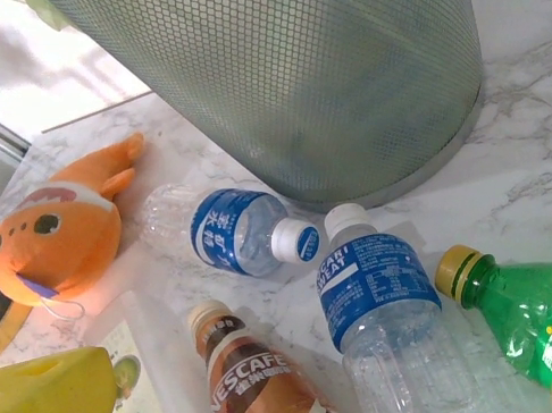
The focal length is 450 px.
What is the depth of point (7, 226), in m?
0.403
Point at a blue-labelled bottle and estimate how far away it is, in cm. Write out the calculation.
Pixel: (242, 232)
Endpoints: (221, 268), (239, 189)
Size in the image = √((239 − 221)² + (268 − 189)²) = 81 px
Actual size ≈ 5.9 cm
Distance from the camera = focal length × actual size ÷ size in the image = 450 × 5.9 ÷ 81 = 32.8 cm
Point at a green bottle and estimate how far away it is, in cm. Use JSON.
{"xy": [544, 310], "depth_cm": 19.3}
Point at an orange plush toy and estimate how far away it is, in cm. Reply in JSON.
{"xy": [55, 245], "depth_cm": 38.5}
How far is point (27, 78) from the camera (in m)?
0.642
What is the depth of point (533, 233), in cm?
27.4
